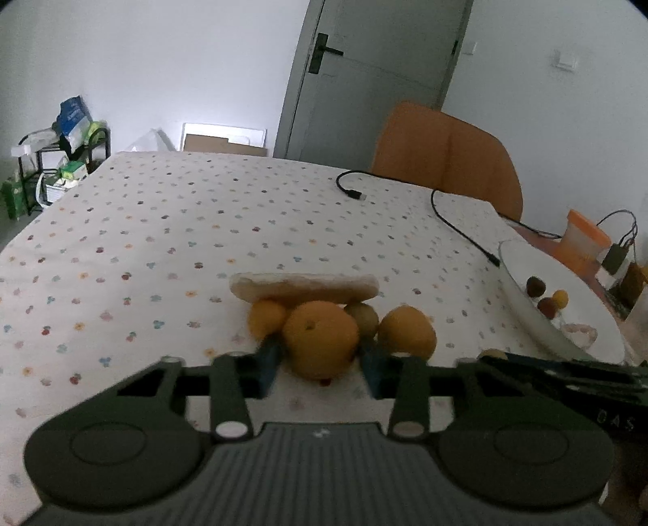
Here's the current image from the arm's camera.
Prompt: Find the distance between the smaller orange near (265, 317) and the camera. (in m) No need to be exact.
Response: About 0.16 m.

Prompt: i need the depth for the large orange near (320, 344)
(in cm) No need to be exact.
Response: About 14 cm.

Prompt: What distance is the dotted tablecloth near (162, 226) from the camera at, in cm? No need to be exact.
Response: About 24 cm.

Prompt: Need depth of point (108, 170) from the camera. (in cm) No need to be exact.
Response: About 31 cm.

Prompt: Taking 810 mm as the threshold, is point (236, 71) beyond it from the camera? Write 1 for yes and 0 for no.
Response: 1

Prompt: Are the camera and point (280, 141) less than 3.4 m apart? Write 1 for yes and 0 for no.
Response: 1

